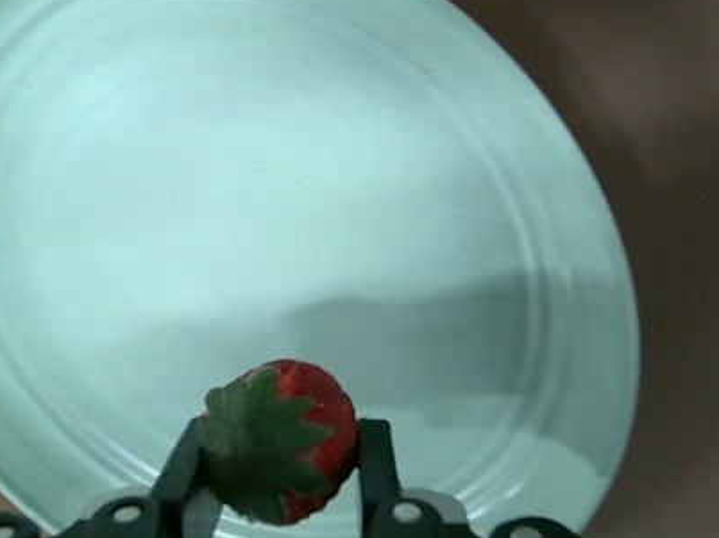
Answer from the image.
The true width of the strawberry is 0.032m.
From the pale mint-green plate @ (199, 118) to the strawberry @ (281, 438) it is 0.076m.
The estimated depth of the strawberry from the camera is 0.137m.
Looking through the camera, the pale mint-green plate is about 0.167m away.
